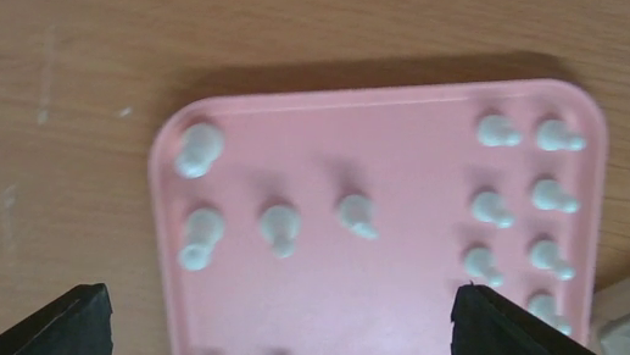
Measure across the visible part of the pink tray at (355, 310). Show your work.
Real size ≈ 22.1 cm
Edge pixels: (163, 274), (595, 251)
Apparent size = √((595 - 163)² + (274 - 251)²) = 433 px
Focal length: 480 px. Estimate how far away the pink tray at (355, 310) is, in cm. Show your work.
Distance from the camera = focal length · real size / apparent size = 480 · 22.1 / 433 = 24.5 cm
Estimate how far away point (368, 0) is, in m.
0.225
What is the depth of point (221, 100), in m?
0.221
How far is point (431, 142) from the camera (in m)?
0.238
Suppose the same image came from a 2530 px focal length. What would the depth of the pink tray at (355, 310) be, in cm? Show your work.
Distance from the camera = focal length · real size / apparent size = 2530 · 22.1 / 433 = 129.1 cm
